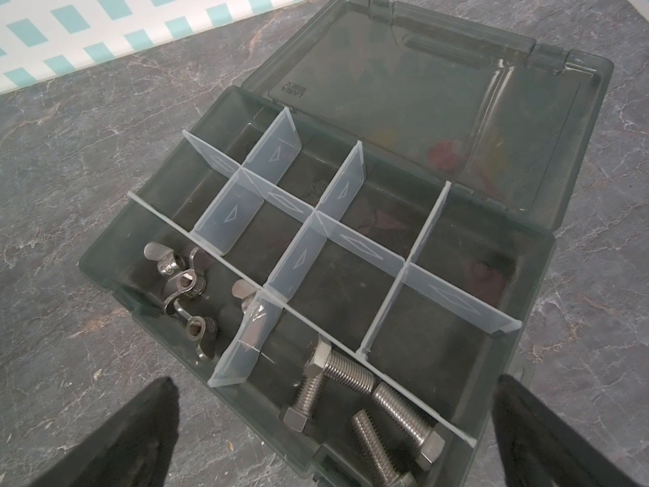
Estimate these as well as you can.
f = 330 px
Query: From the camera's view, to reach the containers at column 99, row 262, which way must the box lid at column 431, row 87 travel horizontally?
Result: left
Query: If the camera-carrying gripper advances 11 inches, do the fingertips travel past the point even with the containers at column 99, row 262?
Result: Yes.
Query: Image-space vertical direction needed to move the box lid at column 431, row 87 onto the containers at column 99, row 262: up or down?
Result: down
